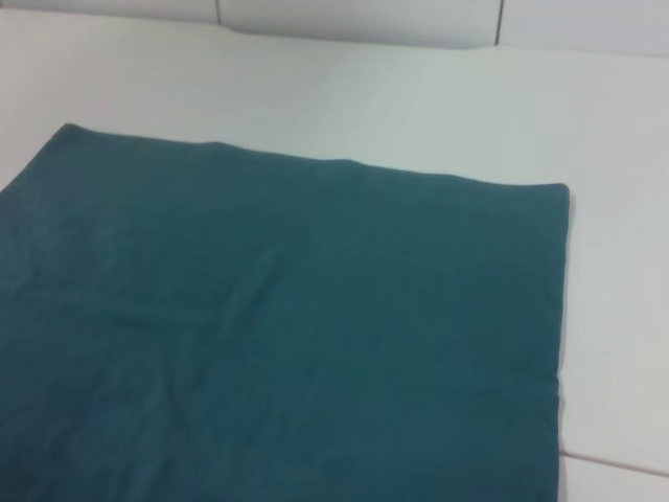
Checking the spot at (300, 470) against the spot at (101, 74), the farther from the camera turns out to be the spot at (101, 74).
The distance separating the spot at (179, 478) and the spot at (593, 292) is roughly 31.7 cm.
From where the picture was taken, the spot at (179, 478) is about 36.6 cm away.
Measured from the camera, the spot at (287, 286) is 49.2 cm away.
